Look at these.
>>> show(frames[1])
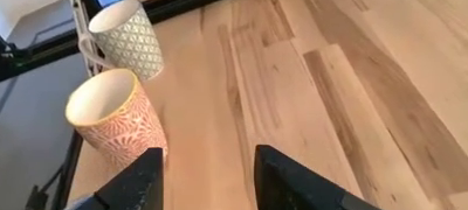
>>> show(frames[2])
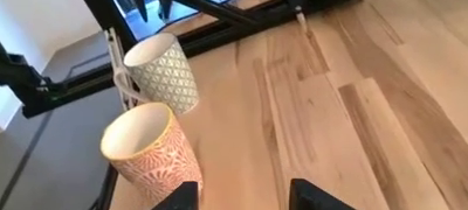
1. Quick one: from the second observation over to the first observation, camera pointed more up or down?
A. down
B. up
A. down
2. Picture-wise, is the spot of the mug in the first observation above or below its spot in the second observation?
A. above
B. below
A. above
